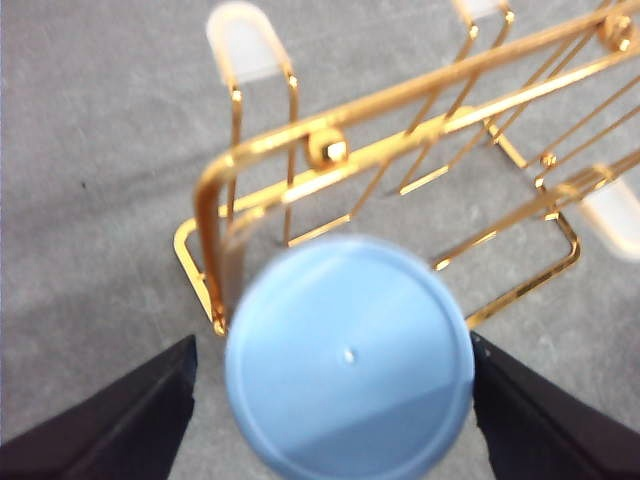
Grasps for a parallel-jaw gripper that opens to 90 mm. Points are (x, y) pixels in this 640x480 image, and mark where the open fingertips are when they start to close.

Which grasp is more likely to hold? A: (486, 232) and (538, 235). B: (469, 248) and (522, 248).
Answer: A

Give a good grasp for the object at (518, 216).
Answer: [[482, 198], [526, 254]]

